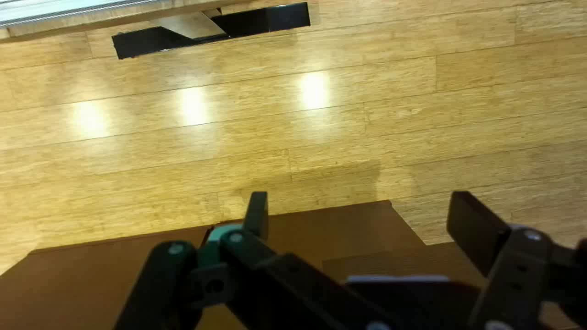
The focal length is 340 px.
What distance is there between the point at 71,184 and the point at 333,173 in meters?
0.987

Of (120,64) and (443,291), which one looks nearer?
(443,291)

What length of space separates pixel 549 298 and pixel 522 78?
1446 millimetres

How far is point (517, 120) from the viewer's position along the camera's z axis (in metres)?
1.316

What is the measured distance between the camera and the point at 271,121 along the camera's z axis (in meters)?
1.243

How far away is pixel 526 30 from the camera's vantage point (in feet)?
4.043

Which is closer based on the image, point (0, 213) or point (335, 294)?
point (335, 294)

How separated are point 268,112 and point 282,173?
0.237m

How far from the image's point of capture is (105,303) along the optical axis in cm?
91.7

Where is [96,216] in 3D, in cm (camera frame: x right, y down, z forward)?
(-77.0, 19.1, 129.9)

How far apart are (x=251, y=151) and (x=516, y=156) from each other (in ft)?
3.467

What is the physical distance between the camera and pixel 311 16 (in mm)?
1153

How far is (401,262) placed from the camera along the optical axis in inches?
22.83

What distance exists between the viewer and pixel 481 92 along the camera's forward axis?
127.3 cm

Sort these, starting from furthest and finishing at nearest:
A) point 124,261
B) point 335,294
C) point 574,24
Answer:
point 574,24, point 124,261, point 335,294

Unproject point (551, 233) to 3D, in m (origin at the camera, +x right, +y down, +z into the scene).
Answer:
(1.111, 0.290, 1.465)

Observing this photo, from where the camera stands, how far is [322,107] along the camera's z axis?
4.076 feet

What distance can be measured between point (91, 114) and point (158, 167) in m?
0.291

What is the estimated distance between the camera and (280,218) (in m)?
1.302

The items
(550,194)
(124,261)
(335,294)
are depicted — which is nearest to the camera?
(335,294)

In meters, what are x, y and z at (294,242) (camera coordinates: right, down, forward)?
(-0.006, 0.251, 1.121)

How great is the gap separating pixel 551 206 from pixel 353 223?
2.993ft

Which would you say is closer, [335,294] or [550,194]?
[335,294]
